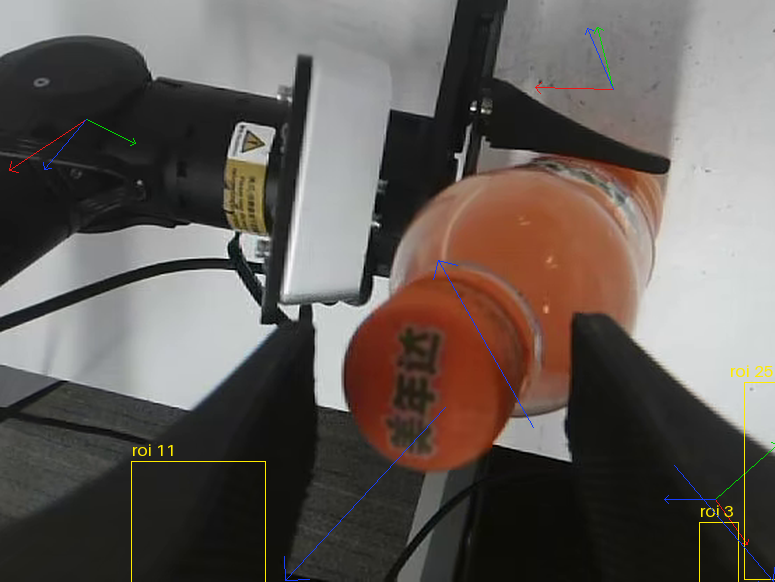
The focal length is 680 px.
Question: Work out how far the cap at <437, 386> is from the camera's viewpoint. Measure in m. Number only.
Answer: 0.109

